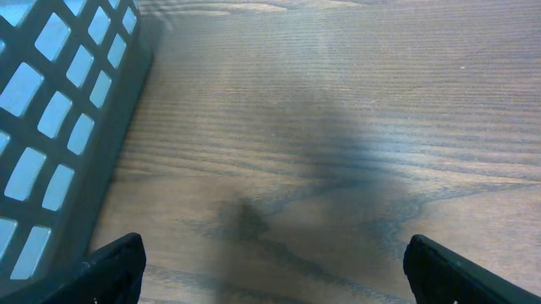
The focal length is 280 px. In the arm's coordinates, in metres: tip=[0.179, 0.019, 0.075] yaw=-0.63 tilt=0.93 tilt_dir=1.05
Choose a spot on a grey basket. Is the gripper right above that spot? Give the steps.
Grey basket: at (76, 56)
Where the gripper would land: (287, 267)
Offset right in the picture ≈ -0.120 m
Offset up in the picture ≈ 0.112 m
Picture right, in the arm's axes = (cos(yaw), sin(yaw)) = (cos(-0.63), sin(-0.63)) = (0.808, -0.589)
Picture up, in the arm's axes = (-sin(yaw), cos(yaw)) = (0.589, 0.808)
Move = offset right × picture right + offset up × picture up = -0.120 × (0.808, -0.589) + 0.112 × (0.589, 0.808) = (-0.031, 0.161) m
New position = tip + move = (0.179, 0.019) + (-0.031, 0.161) = (0.148, 0.180) m
Length of the move = √((-0.031)² + 0.161²) = 0.164 m
Lined up (within 0.02 m)? 0.164 ≥ 0.02, so no
